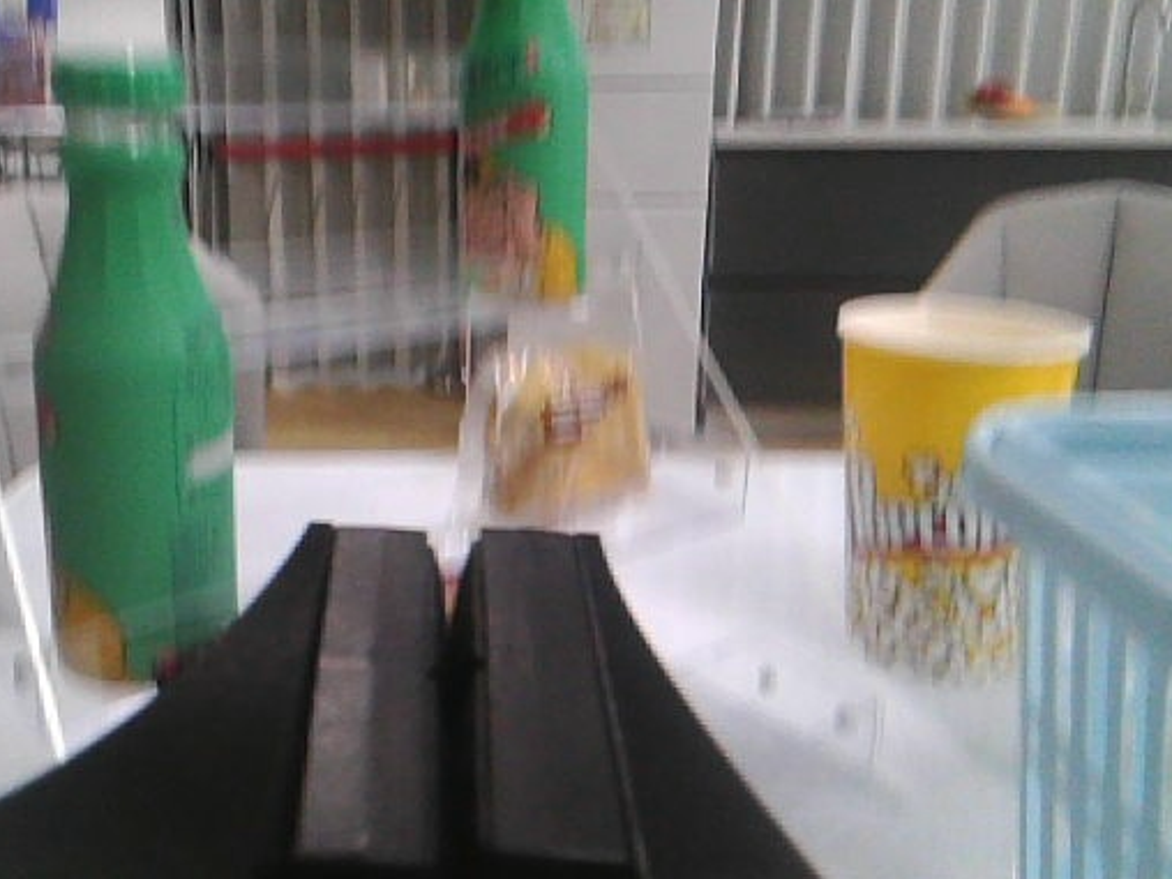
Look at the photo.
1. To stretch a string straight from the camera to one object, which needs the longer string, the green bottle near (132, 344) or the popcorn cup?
the popcorn cup
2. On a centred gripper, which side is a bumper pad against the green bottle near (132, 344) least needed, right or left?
right
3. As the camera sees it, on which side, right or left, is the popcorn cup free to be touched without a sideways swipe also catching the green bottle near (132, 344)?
right
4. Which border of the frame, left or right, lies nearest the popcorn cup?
right
